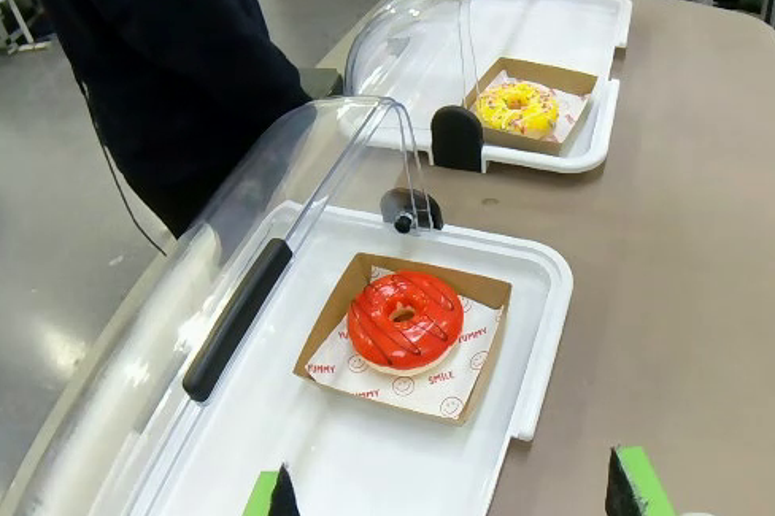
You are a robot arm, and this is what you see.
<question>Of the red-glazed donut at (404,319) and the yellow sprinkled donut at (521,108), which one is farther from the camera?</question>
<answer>The yellow sprinkled donut.</answer>
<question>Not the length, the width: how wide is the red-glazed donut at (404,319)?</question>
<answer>9.0 centimeters.</answer>
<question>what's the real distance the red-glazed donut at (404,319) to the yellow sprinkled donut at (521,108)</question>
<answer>30.1 centimeters.</answer>
